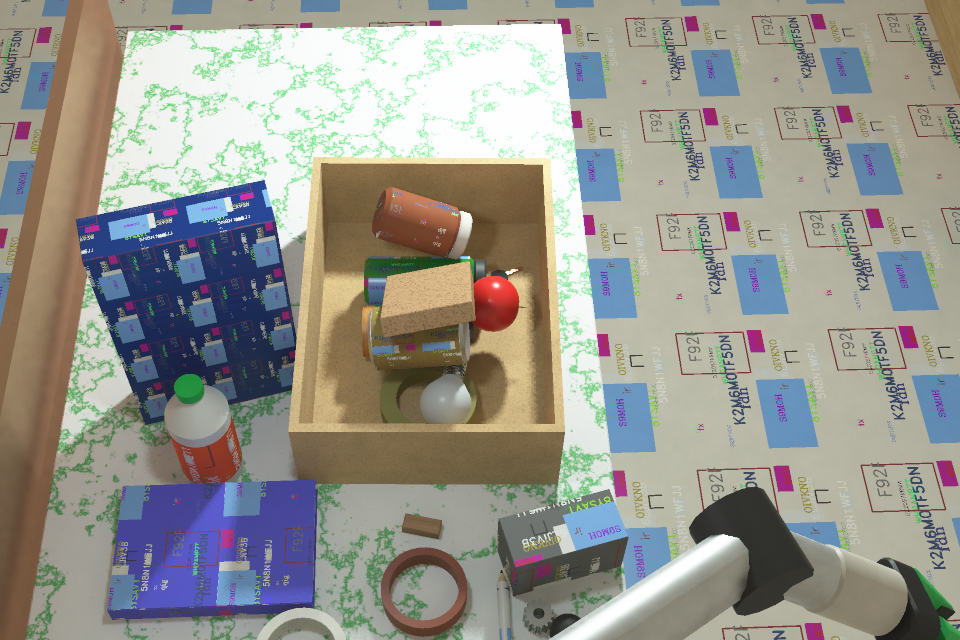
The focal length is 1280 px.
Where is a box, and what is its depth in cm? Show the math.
Location: (194, 294)
Edge pixels: (106, 322), (286, 285)
Size in the image = √((286 - 106)² + (322 - 285)²) = 184 px
Real size ≈ 19.3 cm
Distance = focal length · real size / size in the image = 1280 · 19.3 / 184 = 134.3 cm
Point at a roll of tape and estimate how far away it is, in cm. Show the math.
Location: (418, 559)
Edge pixels: (381, 592), (466, 592)
Size in the image = 466 - 381 = 85 px
Real size ≈ 9.2 cm
Distance = focal length · real size / size in the image = 1280 · 9.2 / 85 = 138.5 cm
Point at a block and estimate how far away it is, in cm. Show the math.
Location: (422, 526)
Edge pixels: (403, 522), (440, 529)
Size in the image = √((440 - 403)² + (529 - 522)²) = 38 px
Real size ≈ 4.3 cm
Distance = focal length · real size / size in the image = 1280 · 4.3 / 38 = 144.8 cm
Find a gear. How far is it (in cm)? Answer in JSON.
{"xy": [541, 611], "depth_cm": 138.6}
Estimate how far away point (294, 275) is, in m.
1.659
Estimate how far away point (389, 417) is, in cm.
150.7
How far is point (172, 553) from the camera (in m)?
1.404
